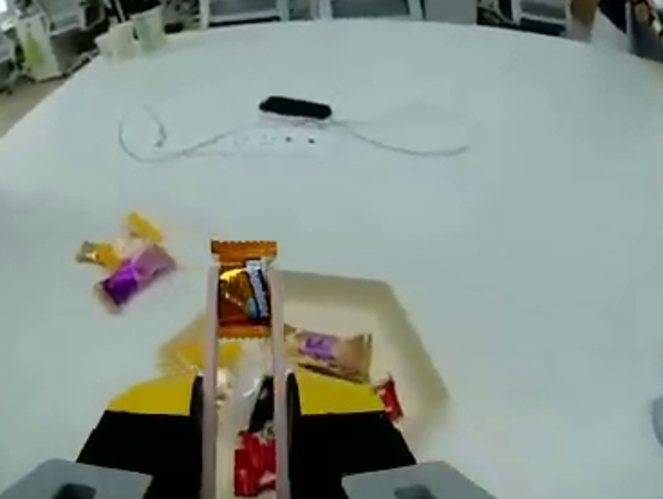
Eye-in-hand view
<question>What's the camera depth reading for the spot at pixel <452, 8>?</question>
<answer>2197 millimetres</answer>
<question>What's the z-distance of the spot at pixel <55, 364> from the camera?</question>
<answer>288 millimetres</answer>
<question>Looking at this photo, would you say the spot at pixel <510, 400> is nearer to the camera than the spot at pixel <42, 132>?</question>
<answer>yes</answer>
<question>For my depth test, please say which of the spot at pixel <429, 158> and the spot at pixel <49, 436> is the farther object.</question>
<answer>the spot at pixel <429, 158></answer>
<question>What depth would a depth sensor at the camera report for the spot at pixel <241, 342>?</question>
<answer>300 millimetres</answer>
